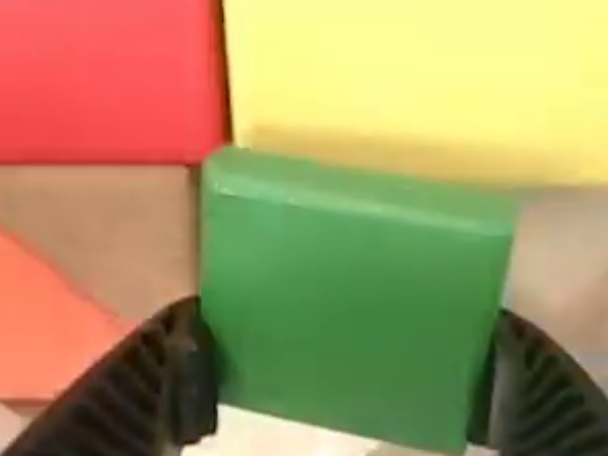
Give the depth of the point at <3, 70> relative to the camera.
11.6 cm
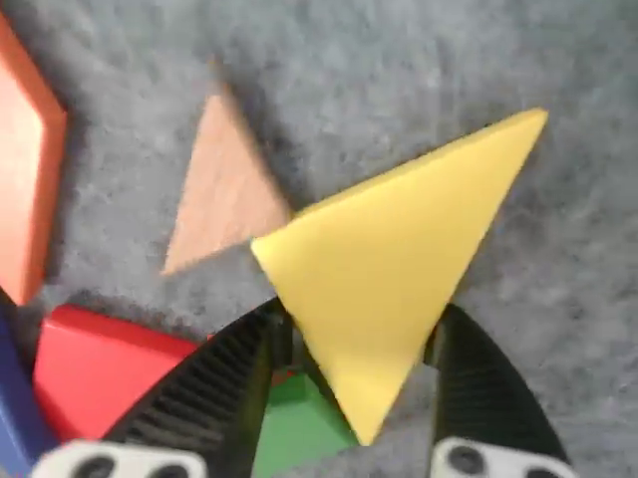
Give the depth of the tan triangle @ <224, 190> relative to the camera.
10.1 cm
